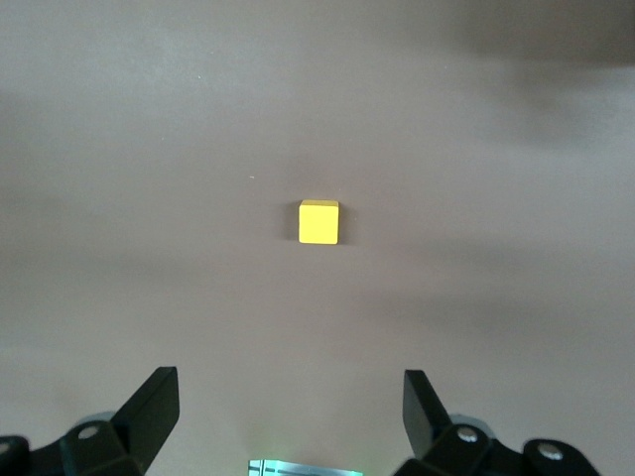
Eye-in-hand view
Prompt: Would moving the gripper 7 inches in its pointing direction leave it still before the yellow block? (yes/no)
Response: Yes.

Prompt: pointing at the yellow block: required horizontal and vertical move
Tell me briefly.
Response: Move 0 inches to the right and 2 inches up.

